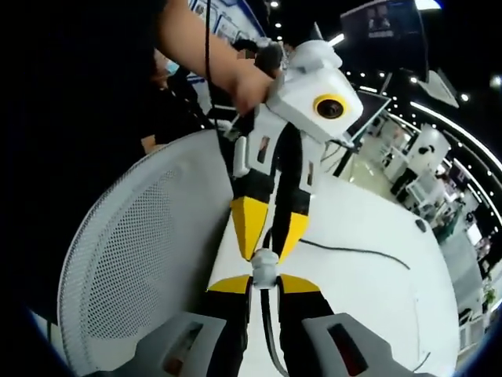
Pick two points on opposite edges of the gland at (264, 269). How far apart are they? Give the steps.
Actual size ≈ 1.9 cm
Endpoints: (252, 269), (278, 269)
Size in the image = 278 - 252 = 26 px
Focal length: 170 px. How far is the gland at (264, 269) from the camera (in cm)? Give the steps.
Depth = focal length · actual size / size in the image = 170 · 1.9 / 26 = 12.4 cm
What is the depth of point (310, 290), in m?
0.08
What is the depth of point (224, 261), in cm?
26.5
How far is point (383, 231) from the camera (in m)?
0.45
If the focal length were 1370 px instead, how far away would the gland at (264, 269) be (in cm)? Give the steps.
Depth = focal length · actual size / size in the image = 1370 · 1.9 / 26 = 100.1 cm
